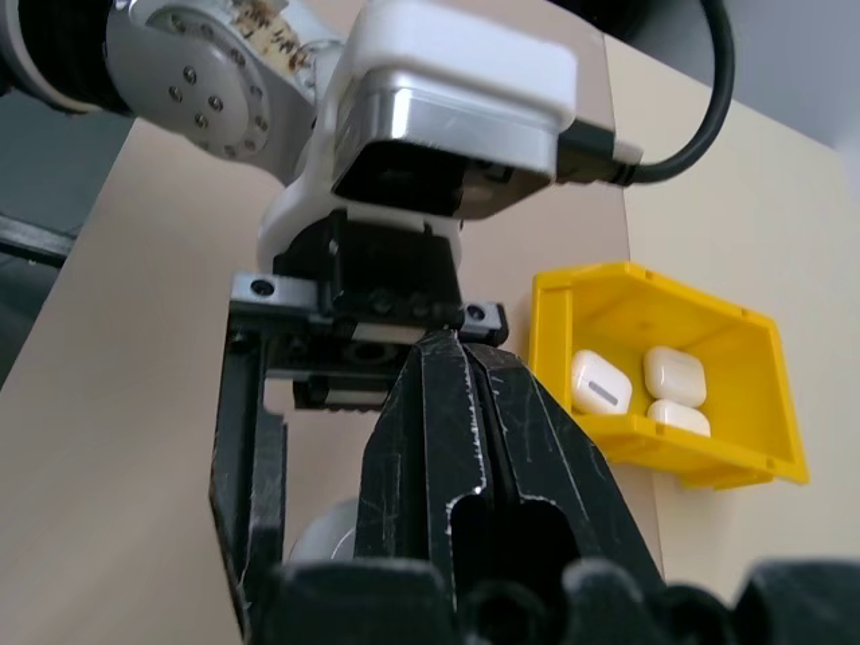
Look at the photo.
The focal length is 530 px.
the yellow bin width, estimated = 0.12 metres.
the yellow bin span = 0.19 metres.
